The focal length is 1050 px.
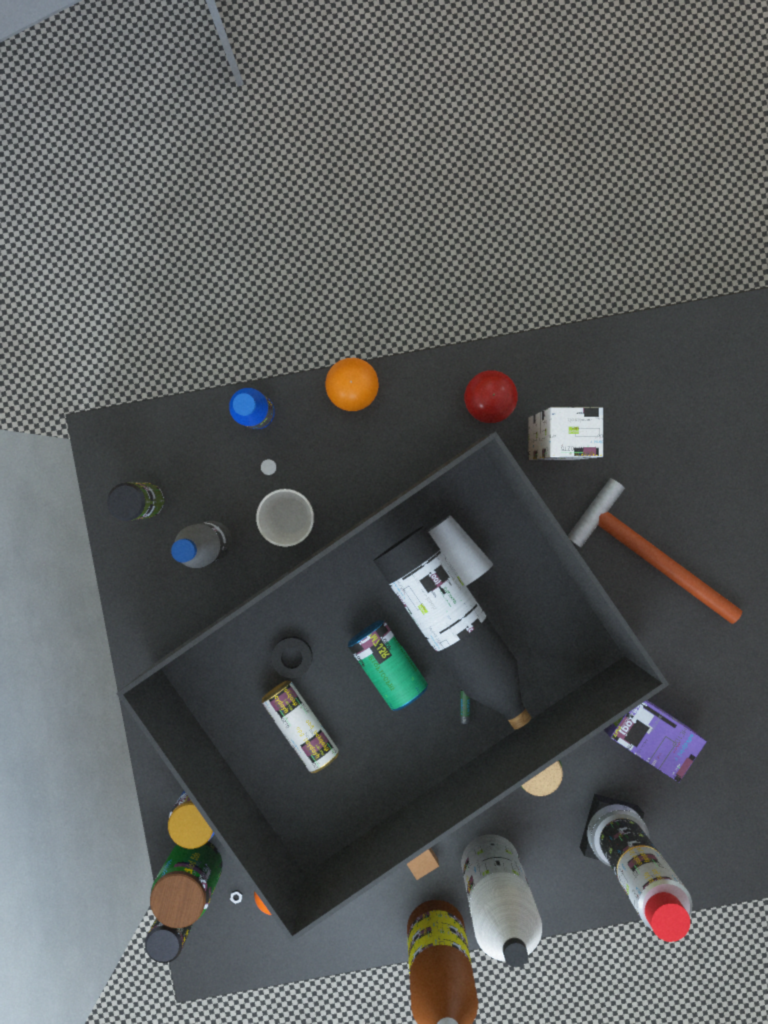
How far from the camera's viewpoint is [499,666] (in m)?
1.446

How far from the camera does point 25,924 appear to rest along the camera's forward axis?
4.786 feet

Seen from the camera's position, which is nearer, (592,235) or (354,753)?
(354,753)

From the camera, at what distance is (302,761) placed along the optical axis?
1.584m

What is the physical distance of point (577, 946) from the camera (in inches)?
90.29

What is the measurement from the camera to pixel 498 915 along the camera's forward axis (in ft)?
4.376

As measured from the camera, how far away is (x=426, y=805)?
152.1cm

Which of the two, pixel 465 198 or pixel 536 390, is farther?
pixel 465 198

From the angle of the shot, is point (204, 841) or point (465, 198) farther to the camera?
point (465, 198)

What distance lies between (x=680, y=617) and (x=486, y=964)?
44.09 inches

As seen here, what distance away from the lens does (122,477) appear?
1.575 meters

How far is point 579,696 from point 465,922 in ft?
1.295

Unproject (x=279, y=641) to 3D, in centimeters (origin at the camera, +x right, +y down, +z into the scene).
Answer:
(-15.7, 19.5, 157.4)

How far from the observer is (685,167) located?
2.245 metres

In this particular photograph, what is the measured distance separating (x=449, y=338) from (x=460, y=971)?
1.318m

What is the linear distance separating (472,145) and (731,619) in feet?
3.982

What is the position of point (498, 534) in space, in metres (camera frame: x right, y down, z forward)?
(0.172, 0.034, 1.574)

